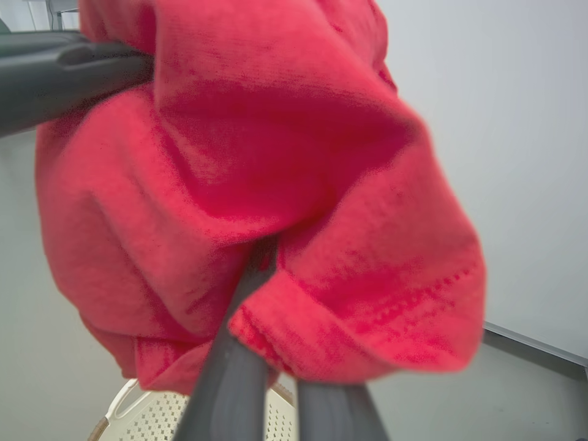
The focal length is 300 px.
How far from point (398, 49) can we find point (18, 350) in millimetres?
976

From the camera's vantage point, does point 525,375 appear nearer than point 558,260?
No

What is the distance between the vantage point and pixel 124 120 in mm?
71

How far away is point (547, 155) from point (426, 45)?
0.253 meters

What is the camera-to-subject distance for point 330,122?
6.3cm

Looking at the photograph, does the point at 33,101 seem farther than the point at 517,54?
No

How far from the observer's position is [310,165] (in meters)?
0.071

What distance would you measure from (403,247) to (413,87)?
0.535m

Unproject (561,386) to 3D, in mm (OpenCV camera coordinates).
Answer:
(537, 333, 588)

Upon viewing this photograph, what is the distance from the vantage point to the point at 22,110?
0.066 metres

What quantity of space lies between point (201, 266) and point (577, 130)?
56.8cm

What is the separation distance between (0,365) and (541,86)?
43.48 inches

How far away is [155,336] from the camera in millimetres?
95

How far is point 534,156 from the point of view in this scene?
463mm

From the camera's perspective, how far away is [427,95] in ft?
1.651

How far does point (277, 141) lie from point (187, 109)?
2.3 centimetres

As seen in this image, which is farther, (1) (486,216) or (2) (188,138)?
(1) (486,216)

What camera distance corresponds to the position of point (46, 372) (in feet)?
1.891

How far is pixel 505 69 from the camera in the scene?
1.425 feet

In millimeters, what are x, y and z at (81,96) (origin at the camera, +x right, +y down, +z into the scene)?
(-54, -31, 72)

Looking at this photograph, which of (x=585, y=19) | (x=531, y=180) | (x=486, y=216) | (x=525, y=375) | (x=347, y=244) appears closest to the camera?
(x=347, y=244)

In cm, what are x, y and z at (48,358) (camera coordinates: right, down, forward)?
(-52.5, 29.5, 60.6)

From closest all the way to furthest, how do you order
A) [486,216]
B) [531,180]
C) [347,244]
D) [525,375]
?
[347,244]
[531,180]
[486,216]
[525,375]
